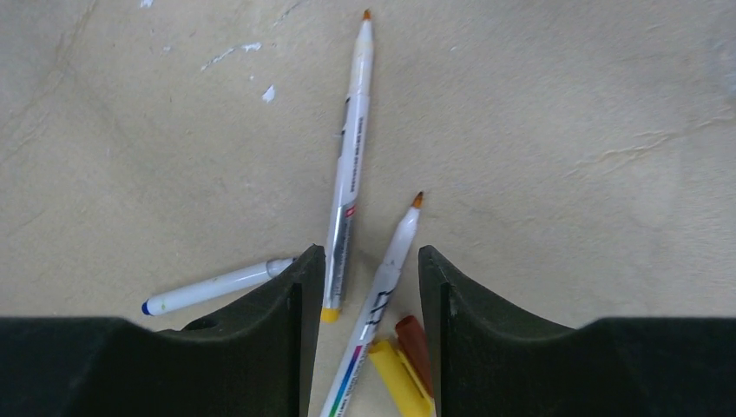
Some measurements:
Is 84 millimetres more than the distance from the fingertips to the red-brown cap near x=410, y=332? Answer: yep
